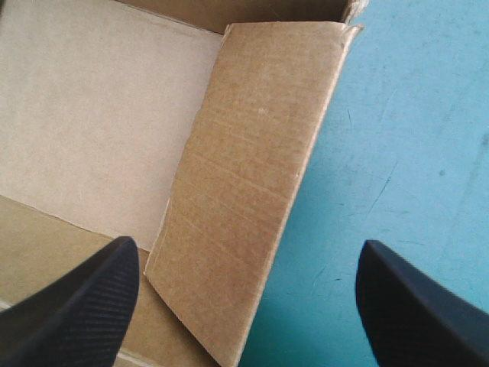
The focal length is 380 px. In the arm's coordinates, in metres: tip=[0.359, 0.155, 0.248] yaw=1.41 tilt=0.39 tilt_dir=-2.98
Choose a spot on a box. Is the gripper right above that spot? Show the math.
Box: pixel (108, 157)
Where the gripper would land: (272, 210)
Error right in the picture ≈ -0.131 m
Error up in the picture ≈ 0.039 m
Picture right, in the arm's axes = (cos(yaw), sin(yaw)) = (cos(1.41), sin(1.41)) = (0.160, 0.987)
Picture up, in the arm's axes = (-sin(yaw), cos(yaw)) = (-0.987, 0.160)
Move = error right × picture right + error up × picture up = -0.131 × (0.160, 0.987) + 0.039 × (-0.987, 0.160) = (-0.059, -0.123) m
Target = tip + move = (0.359, 0.155) + (-0.059, -0.123) = (0.300, 0.032) m
Length of the move = √((-0.059)² + (-0.123)²) = 0.136 m
Lined up (within 0.02 m)? 0.136 ≥ 0.02, so no
